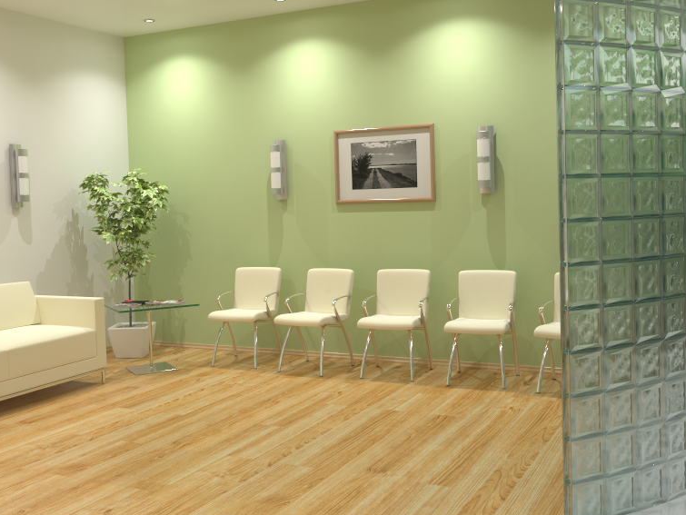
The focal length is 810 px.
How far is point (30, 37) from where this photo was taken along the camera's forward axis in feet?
24.6

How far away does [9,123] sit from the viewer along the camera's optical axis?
7.28m

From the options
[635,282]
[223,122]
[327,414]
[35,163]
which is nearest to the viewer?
[635,282]

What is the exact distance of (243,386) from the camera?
22.0 ft

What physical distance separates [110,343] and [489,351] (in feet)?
13.1

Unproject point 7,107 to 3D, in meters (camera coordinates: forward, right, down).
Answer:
(7.26, -3.06, -1.37)

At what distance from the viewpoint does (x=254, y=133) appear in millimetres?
7997

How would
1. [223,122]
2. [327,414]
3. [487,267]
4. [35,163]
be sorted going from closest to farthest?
[327,414] < [487,267] < [35,163] < [223,122]

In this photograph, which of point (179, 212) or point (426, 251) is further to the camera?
point (179, 212)

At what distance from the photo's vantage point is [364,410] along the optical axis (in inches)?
231

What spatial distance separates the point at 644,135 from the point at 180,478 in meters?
3.03

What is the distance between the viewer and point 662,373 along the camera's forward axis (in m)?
3.95

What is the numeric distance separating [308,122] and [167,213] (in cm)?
194

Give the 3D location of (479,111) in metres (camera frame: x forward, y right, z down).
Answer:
(6.98, 1.18, -1.27)

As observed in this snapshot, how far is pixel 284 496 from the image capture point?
166 inches

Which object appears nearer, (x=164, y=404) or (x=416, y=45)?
(x=164, y=404)

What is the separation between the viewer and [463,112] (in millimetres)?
7042

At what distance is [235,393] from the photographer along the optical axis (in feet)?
21.2

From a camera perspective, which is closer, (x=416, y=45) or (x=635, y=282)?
(x=635, y=282)

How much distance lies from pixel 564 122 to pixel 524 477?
1.96 metres

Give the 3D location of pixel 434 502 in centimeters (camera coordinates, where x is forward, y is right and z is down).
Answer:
(407, 46, 122)

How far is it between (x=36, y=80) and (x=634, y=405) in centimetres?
614

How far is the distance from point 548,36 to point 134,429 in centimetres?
450
